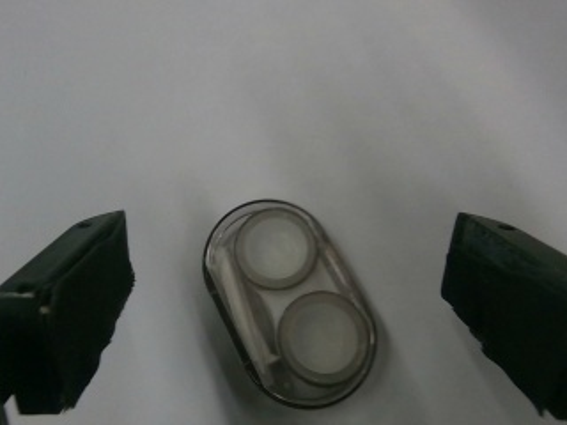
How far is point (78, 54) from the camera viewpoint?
0.16 m

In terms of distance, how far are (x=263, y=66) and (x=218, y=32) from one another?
0.089 ft

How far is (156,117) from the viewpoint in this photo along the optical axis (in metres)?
0.15

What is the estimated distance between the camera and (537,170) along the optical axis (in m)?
0.15

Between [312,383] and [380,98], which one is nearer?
[312,383]

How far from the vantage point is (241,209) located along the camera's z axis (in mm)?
123

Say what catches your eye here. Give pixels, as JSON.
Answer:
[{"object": "small clear oval case", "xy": [289, 307]}]

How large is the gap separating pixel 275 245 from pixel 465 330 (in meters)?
0.07

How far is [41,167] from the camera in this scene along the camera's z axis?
14.8cm

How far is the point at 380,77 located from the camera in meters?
0.16

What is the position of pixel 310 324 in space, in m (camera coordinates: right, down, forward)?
(0.008, 0.033, 0.114)

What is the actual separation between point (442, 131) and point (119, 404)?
15.1 centimetres

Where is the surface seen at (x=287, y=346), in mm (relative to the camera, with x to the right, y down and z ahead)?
(1, 39, 113)

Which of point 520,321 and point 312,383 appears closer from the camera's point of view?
point 520,321

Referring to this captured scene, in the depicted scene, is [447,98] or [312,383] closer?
[312,383]

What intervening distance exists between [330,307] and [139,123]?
105 millimetres

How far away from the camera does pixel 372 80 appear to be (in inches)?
6.29

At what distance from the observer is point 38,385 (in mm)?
60
